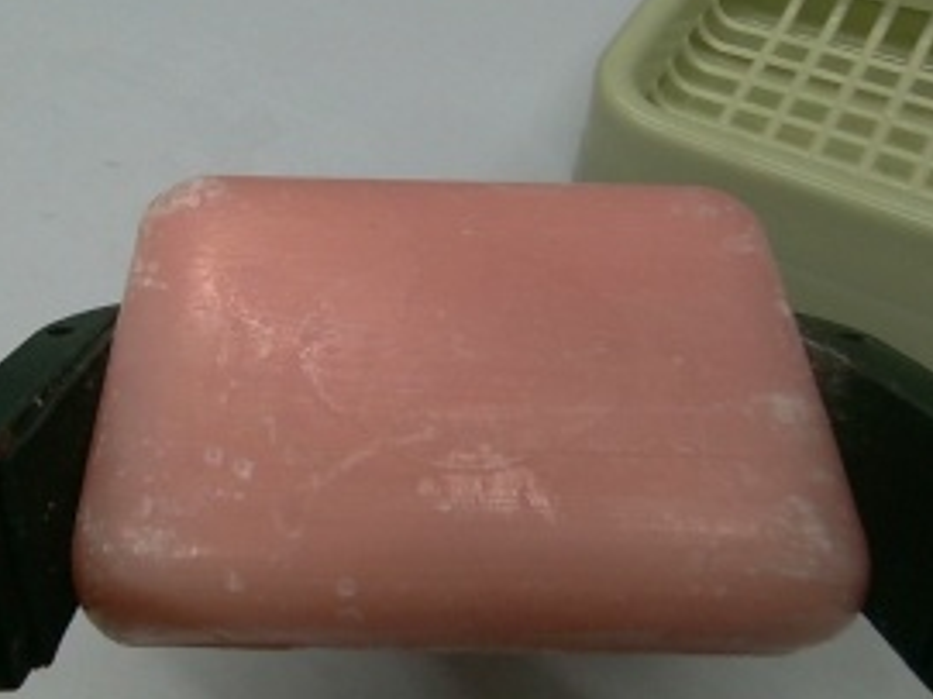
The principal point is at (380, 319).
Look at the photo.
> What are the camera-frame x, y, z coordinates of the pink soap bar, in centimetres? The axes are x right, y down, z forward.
(0.8, 1.1, 7.0)
